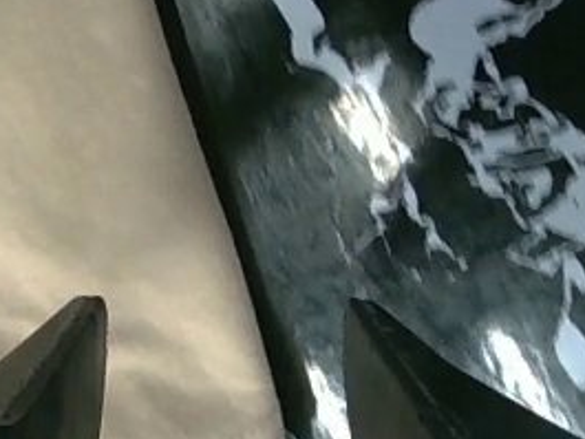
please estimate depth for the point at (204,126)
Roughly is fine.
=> 15 cm
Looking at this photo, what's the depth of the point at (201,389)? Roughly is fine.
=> 17 cm
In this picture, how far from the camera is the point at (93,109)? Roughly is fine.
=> 14 cm
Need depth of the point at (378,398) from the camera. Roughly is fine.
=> 12 cm
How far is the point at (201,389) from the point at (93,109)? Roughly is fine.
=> 6 cm
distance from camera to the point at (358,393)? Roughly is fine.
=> 14 cm
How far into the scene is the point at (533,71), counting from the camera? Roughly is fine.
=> 13 cm
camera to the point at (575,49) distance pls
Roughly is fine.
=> 12 cm
